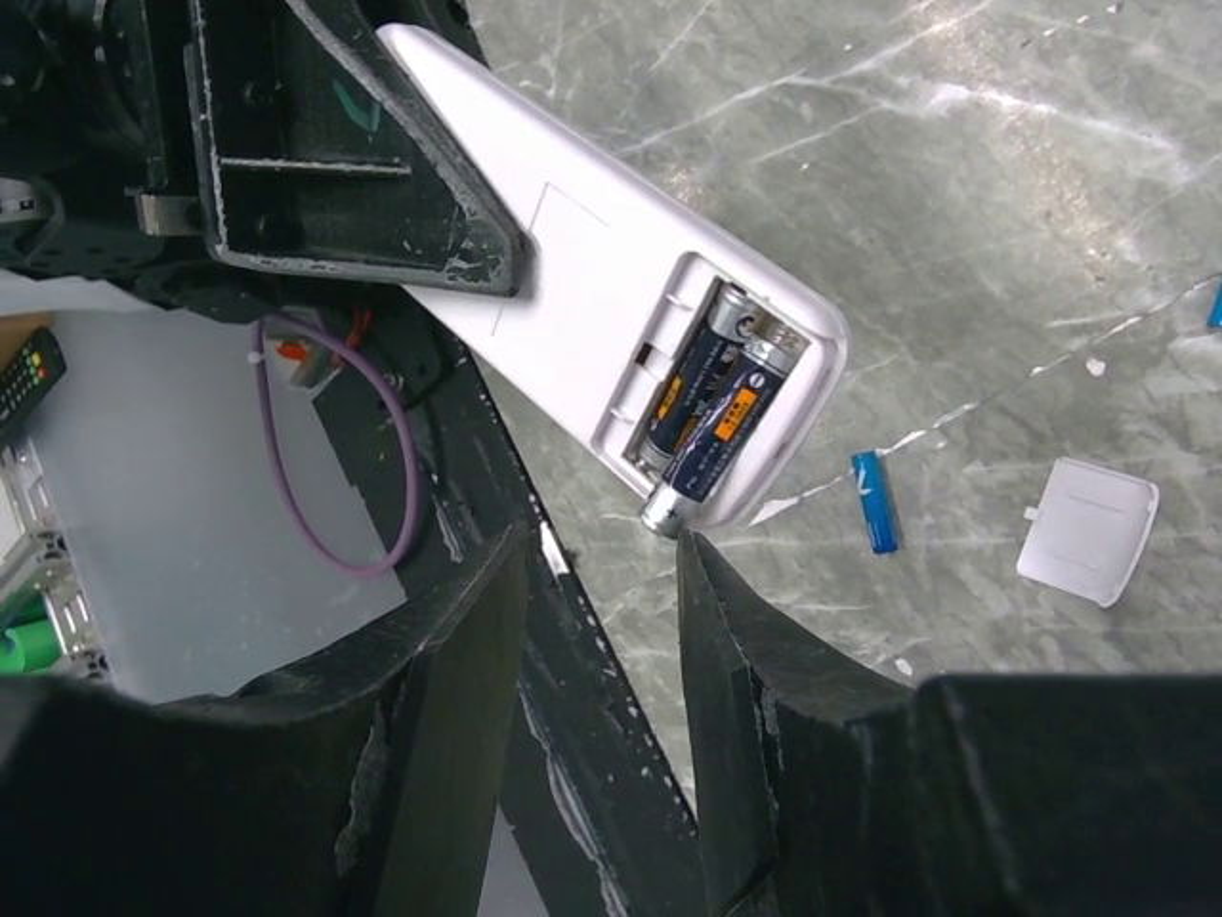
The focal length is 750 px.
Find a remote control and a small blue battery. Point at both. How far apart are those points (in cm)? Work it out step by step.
Remote control: at (35, 367), depth ≈ 65.1 cm
Small blue battery: at (867, 467), depth ≈ 31.4 cm
Gap across the image ≈ 62.4 cm
Depth gap = 65.1 − 31.4 = 33.7 cm
Straight-line distance = √(gap across the image² + depth gap²) = √(62.4² + 33.7²) = 70.9 cm
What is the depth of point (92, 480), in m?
0.650
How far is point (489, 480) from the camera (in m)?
0.425
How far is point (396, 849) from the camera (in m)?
0.070
